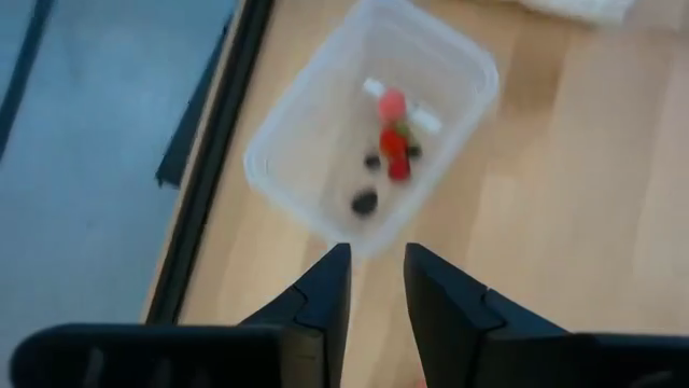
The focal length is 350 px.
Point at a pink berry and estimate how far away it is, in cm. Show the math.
Pixel: (391, 102)
Endpoints: (391, 88), (391, 122)
Span in the image = 122 - 88 = 34 px
Actual span: about 3.0 cm
Distance = focal length * actual span / span in the image = 350 * 3.0 / 34 = 30.9 cm
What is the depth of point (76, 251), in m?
1.21
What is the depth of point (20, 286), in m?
1.21
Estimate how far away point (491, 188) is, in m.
0.32
